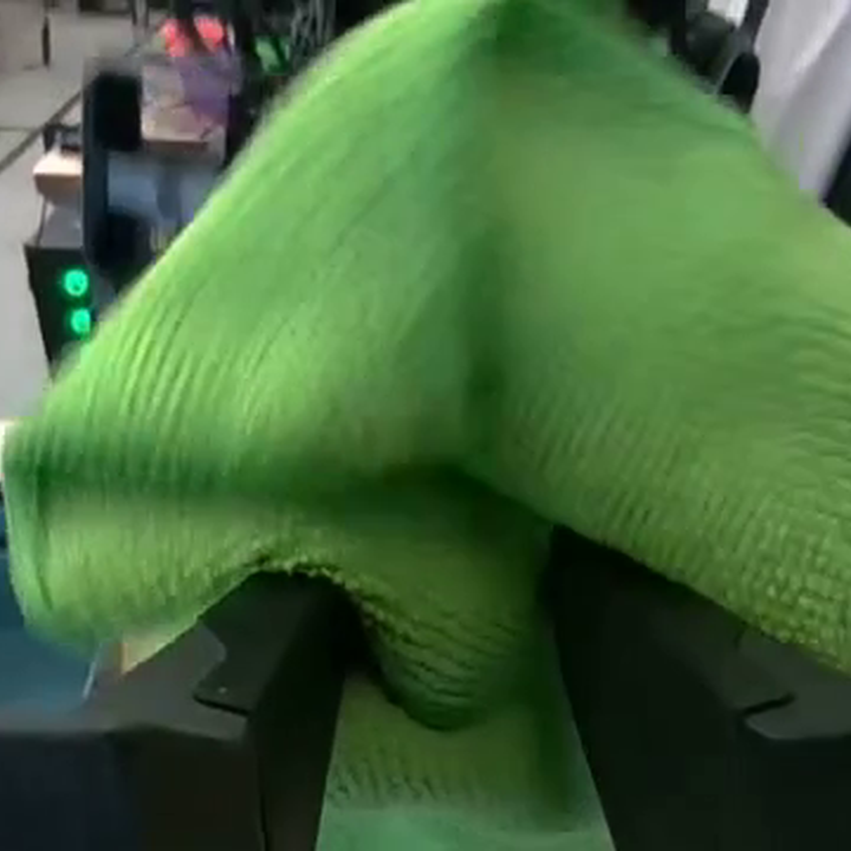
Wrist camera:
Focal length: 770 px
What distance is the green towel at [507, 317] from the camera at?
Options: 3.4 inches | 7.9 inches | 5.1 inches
3.4 inches
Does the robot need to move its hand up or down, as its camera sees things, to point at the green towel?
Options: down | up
up
